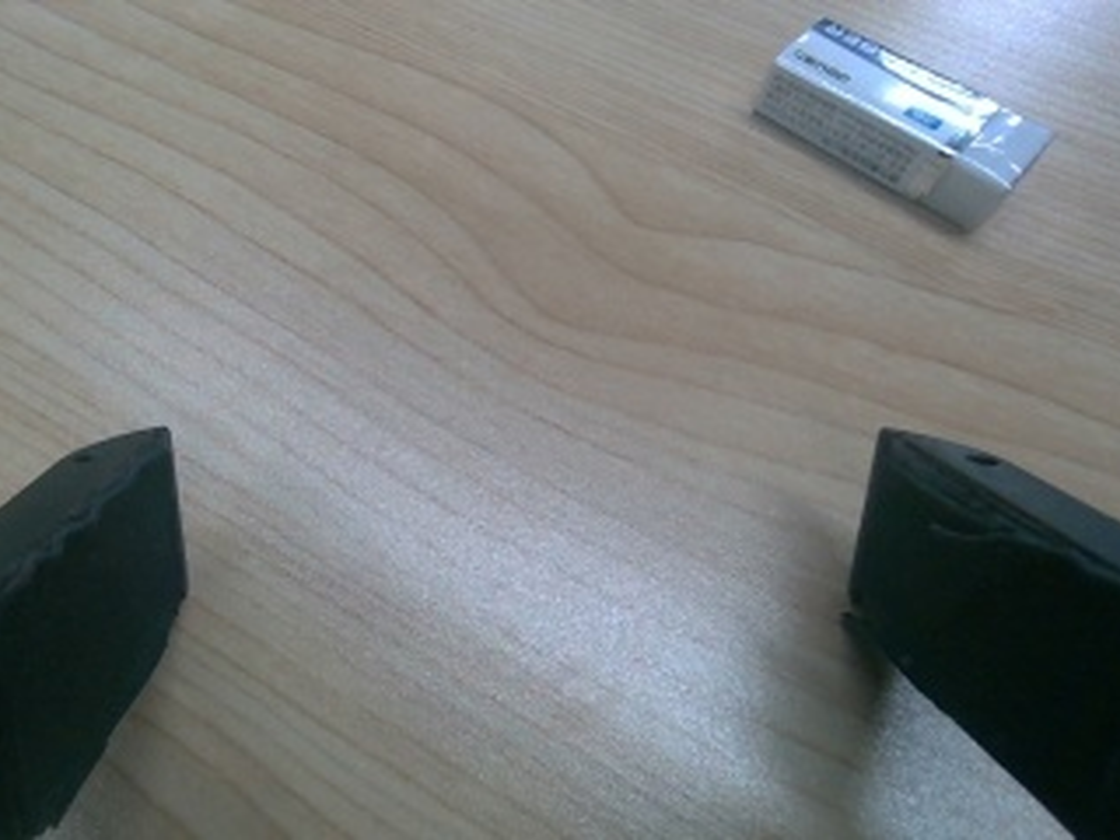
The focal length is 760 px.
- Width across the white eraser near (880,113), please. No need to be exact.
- around 2 centimeters
